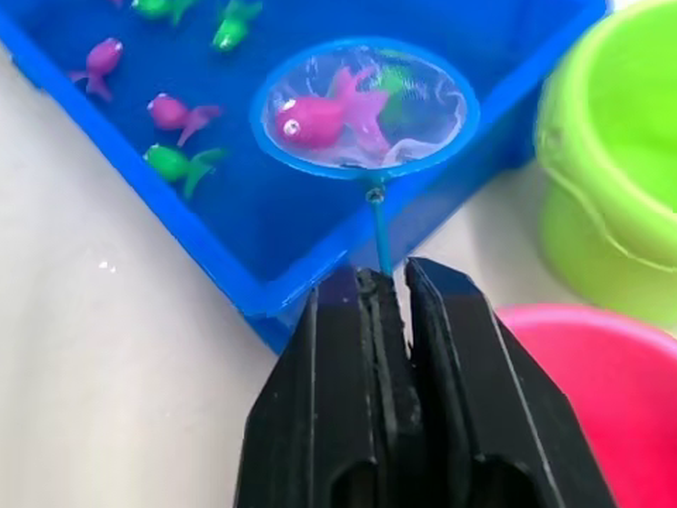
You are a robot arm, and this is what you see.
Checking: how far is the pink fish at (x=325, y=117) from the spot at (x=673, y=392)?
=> I'd say 14.2 centimeters.
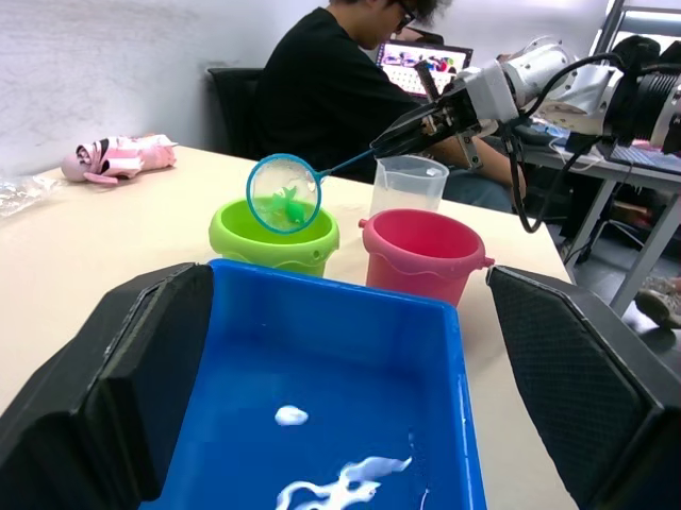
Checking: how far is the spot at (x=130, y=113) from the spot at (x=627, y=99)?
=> I'd say 83.7 centimeters.
